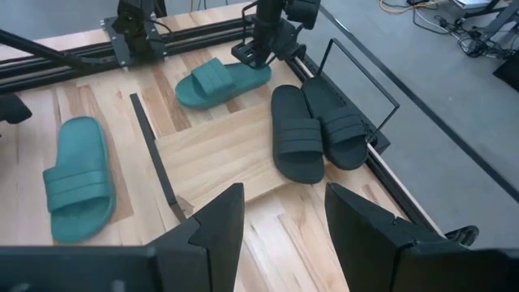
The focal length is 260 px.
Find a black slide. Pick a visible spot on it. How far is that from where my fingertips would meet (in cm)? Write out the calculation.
Where the fingertips would meet: at (286, 191), depth: about 10.9 cm
Black slide: at (296, 129), depth: about 51.3 cm
Forward = object depth - fingertip depth = 51.3 - 10.9 = 40.4 cm
Right of the fingertips: about 5.9 cm
Down from the fingertips: about -5.2 cm
Straight-line distance = sqrt(forward^2 + right^2 + down^2) = sqrt(40.4^2 + 5.9^2 + (-5.2)^2) = 41.2 cm
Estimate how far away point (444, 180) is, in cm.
160.4
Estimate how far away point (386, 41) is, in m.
2.348
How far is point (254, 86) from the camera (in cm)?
68.2
